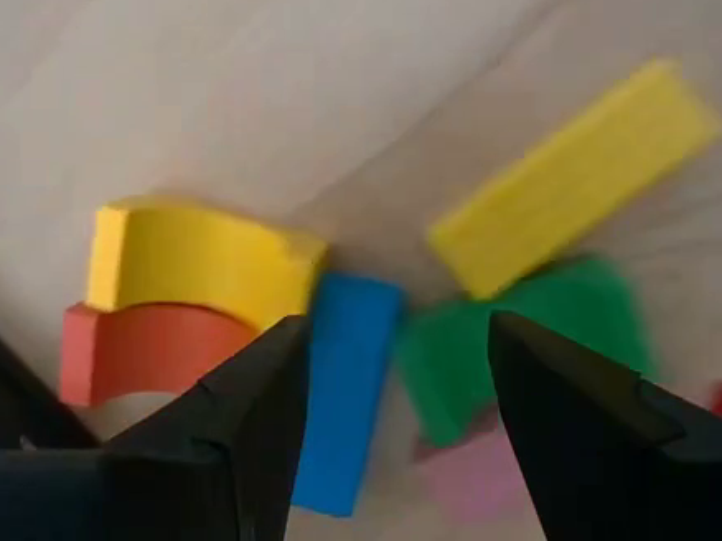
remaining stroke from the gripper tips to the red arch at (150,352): 1.7 in
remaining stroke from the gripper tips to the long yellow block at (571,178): 1.5 in
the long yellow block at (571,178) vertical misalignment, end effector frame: up by 1.0 in
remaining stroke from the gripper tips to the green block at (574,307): 1.2 in
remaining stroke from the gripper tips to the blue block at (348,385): 1.4 in
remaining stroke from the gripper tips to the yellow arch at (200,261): 1.8 in
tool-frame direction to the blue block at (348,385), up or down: down
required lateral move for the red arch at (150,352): left
